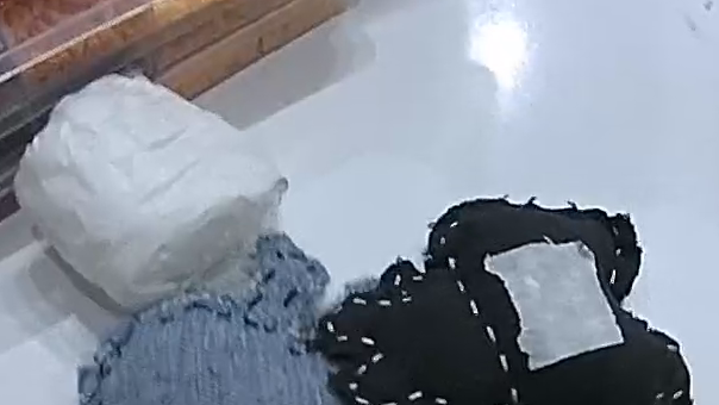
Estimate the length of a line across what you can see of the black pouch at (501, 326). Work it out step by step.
True size ≈ 6.3 cm
Opposite edges: (318, 325), (653, 328)
Apparent size = sqrt((653 - 318)^2 + (328 - 325)^2) = 335 px
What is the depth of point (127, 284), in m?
0.168
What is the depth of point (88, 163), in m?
0.170
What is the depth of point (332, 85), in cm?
22.0
